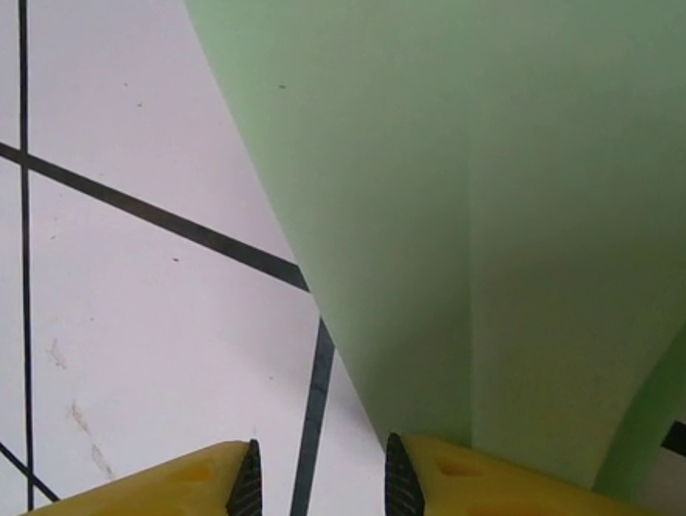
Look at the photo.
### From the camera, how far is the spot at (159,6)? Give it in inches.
4.5 inches

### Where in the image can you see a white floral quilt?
not in this picture

